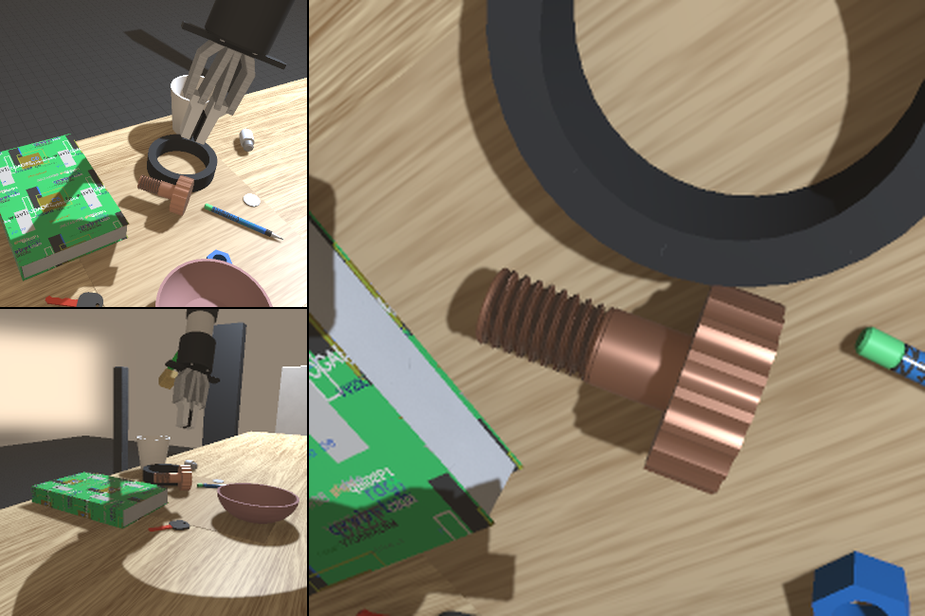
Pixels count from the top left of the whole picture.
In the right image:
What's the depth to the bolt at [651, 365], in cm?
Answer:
20.3 cm
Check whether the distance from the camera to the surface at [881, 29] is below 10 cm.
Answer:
Nope
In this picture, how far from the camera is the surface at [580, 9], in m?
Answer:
0.200 m
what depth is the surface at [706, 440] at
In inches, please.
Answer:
7.5 in
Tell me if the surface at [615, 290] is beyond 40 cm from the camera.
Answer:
Nope
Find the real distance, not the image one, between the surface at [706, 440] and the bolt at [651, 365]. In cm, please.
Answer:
2.3 cm
